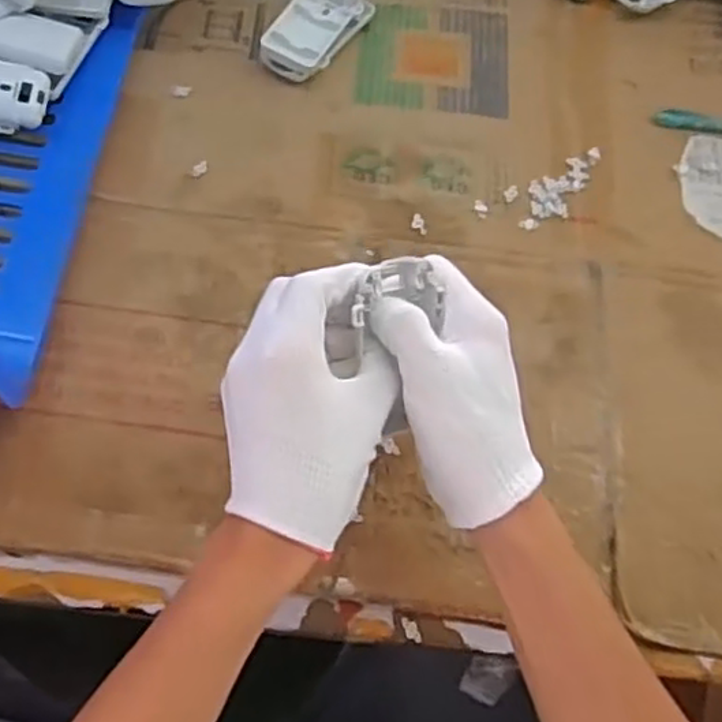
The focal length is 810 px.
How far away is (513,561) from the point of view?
409 mm

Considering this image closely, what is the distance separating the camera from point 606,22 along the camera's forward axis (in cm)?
64.4

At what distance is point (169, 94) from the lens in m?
0.572

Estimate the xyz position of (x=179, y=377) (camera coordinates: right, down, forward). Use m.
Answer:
(-0.120, 0.010, 0.522)

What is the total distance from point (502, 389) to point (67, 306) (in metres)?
0.283

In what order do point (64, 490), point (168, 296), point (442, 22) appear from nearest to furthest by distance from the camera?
point (64, 490), point (168, 296), point (442, 22)

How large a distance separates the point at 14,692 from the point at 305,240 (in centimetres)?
45.2

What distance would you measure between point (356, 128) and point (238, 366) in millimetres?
269

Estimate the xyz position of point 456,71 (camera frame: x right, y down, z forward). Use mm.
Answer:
(69, -219, 612)

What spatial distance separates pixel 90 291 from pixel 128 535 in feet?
0.522

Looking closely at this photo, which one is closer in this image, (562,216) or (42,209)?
(42,209)

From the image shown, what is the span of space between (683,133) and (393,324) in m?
0.339

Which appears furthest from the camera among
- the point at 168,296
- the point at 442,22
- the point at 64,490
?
the point at 442,22

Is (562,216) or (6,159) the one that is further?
(562,216)

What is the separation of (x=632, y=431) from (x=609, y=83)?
0.267 meters

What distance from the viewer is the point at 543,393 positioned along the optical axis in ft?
1.759

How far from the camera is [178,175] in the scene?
1.823 ft

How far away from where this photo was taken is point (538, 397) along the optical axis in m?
0.535

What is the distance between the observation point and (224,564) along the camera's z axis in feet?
1.248

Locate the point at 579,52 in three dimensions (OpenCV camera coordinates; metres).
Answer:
(0.163, -0.238, 0.636)

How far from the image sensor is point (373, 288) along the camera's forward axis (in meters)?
0.407

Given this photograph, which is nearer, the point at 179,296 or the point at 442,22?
the point at 179,296

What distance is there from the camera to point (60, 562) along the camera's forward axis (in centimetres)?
47.5
